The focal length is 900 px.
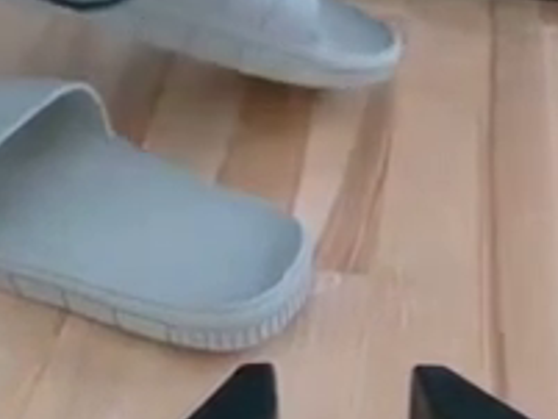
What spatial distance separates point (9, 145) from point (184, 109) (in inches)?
5.22

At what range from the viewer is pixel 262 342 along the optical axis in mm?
389

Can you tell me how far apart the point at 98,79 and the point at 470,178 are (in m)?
0.220

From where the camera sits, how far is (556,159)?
0.491 m

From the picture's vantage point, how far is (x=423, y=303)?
0.411 metres

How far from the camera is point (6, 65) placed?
537mm

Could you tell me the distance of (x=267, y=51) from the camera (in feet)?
1.563

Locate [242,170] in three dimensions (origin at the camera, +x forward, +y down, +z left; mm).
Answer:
(475, -20, 19)

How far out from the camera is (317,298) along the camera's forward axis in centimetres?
41.0

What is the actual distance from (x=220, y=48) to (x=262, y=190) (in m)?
0.078

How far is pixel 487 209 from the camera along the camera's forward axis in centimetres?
46.0

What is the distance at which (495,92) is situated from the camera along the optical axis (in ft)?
1.754

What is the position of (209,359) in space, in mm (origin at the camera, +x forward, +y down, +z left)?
(382, 64, 29)

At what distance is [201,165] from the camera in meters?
0.477

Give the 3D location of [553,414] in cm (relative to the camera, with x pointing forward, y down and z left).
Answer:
(36.8, 8.5, -11.3)

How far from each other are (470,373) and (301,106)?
0.653 feet
